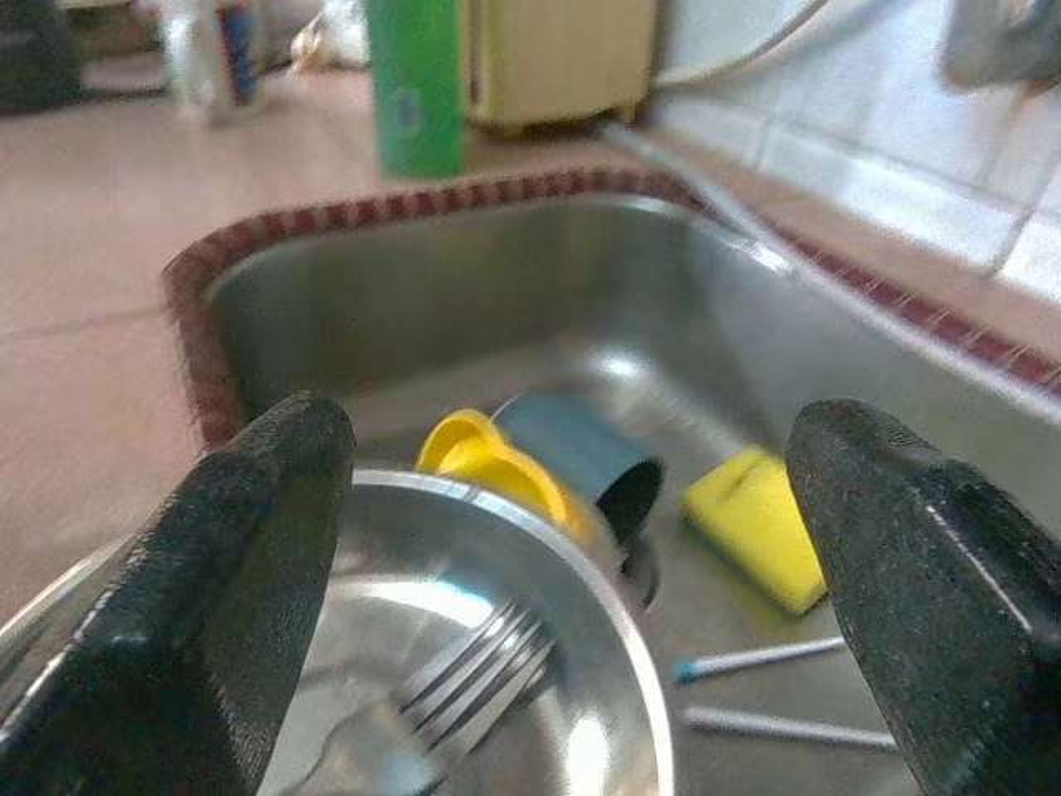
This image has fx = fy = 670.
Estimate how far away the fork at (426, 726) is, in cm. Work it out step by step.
Physical span ≈ 2.2 cm
Opposite edges: (397, 687), (454, 765)
Apparent span = √((454 − 397)² + (765 − 687)²) = 97 px
Distance = focal length × physical span / apparent span = 670 × 2.2 / 97 = 15.2 cm
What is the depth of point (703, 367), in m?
0.47
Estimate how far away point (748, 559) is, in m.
0.38
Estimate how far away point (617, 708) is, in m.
0.14
